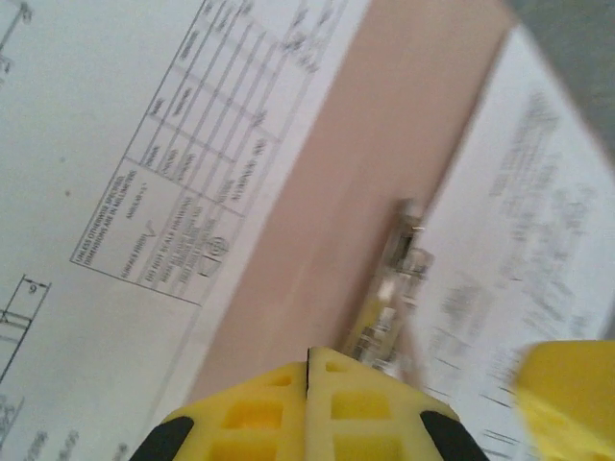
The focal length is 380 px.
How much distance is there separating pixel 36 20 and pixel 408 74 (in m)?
0.115

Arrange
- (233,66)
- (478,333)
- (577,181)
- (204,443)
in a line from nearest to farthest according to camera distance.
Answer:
(204,443)
(233,66)
(478,333)
(577,181)

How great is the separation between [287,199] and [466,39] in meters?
0.106

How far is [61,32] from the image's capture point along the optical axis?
0.086 m

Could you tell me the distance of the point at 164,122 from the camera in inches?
3.88

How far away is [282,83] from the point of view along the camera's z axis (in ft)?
0.376

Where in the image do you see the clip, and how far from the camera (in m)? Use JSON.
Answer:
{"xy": [394, 279], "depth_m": 0.145}

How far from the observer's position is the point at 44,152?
0.284ft

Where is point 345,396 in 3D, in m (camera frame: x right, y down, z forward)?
(0.008, 0.031, 0.070)

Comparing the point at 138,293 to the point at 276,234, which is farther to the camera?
the point at 276,234

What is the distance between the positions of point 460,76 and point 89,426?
0.177 m

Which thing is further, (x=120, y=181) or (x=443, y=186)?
(x=443, y=186)

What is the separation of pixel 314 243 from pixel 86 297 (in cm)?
6.8

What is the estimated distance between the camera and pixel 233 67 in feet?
0.350

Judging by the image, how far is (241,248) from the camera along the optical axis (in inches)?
4.46

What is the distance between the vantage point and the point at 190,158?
0.338 feet

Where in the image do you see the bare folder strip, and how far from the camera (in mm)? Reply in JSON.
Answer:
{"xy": [316, 211], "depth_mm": 126}

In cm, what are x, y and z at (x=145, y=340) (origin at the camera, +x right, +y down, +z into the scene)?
(-4.2, 2.9, 10.2)

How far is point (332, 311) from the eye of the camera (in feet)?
0.442
